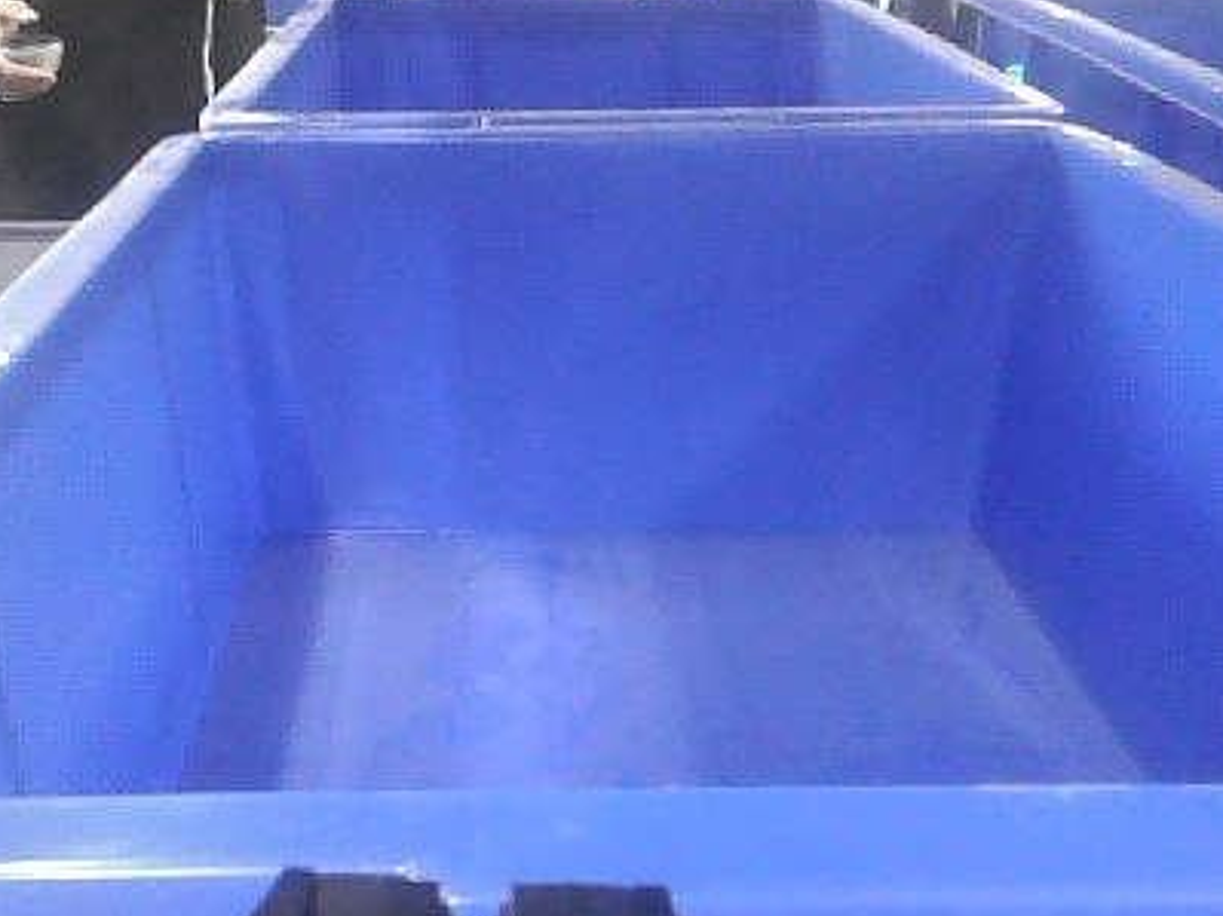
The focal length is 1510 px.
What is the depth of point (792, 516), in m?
0.63
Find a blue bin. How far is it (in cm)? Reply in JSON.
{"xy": [452, 59], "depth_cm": 99.2}
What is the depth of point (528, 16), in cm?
98.1
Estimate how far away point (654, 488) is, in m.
0.62
